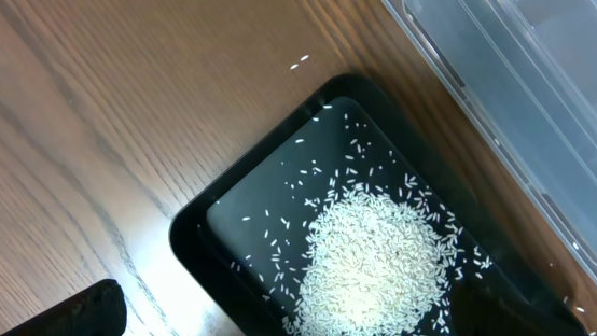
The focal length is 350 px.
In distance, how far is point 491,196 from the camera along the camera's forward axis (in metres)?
0.286

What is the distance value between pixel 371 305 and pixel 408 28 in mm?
225

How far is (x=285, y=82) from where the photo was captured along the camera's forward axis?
0.931 feet

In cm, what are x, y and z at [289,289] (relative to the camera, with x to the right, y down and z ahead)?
(-0.8, 10.1, 29.0)

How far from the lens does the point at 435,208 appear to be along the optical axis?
0.939 ft

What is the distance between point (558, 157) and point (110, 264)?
37.6 centimetres

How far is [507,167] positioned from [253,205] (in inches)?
8.11

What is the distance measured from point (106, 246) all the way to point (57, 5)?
20.5 cm

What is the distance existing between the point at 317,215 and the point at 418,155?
9.4 centimetres

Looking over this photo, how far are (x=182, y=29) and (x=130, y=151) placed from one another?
109mm

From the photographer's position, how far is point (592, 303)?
290 mm

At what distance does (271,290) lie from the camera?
0.953ft

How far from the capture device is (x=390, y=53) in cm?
28.2

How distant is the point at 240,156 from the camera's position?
0.287 m

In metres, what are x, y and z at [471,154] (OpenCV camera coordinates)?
(0.138, -0.011, 0.285)

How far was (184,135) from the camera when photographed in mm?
286

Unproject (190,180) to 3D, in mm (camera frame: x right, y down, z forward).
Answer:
(-90, 10, 288)

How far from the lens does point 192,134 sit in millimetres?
286
